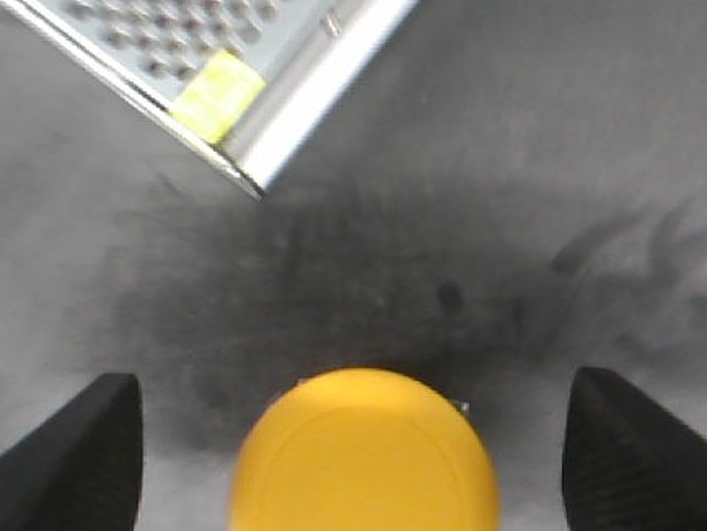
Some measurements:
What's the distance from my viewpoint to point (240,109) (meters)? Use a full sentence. Seen from the camera, point (240,109) lies at a depth of 0.168 m.
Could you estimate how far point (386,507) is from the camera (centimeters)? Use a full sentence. Point (386,507) lies at roughly 11.9 cm from the camera.
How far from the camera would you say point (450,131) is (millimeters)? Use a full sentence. Point (450,131) has a depth from the camera of 204 mm.
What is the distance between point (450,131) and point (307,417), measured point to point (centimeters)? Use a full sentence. Measured point to point, point (450,131) and point (307,417) are 10.4 cm apart.
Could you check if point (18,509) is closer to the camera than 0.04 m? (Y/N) N.
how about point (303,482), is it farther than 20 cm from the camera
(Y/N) N.
